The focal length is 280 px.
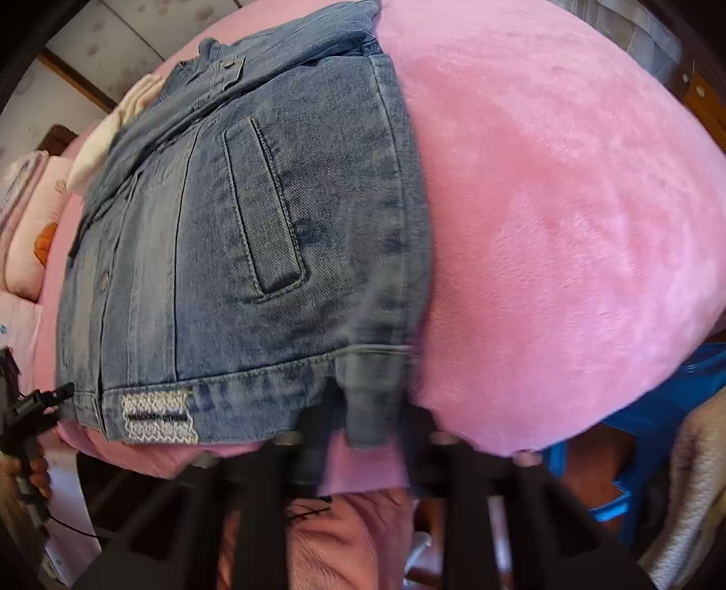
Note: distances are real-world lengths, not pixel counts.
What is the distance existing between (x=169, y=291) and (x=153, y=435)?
9.2cm

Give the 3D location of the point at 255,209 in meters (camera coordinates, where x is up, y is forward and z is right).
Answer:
(0.055, 0.134, -0.058)

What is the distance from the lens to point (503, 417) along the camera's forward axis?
9.2cm

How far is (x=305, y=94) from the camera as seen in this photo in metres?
0.143

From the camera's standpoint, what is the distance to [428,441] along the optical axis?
77 millimetres

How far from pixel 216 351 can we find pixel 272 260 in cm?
5.3

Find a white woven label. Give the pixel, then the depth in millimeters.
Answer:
[159,415], 127 millimeters

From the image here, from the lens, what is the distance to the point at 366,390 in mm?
102

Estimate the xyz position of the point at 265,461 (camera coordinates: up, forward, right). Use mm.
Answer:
(-41, 66, -27)

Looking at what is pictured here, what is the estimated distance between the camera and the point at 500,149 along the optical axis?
108 mm

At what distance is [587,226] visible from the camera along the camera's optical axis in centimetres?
9.0

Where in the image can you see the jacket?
(226, 250)

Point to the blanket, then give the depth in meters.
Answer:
[566,226], 0.094 meters

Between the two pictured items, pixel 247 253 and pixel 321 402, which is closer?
pixel 321 402

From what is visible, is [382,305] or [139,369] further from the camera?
[139,369]

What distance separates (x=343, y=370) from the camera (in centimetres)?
10.7

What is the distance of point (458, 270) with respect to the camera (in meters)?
0.106

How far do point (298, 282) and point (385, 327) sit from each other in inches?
1.70

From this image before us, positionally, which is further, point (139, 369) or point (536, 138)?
point (139, 369)

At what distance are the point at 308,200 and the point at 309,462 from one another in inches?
4.45
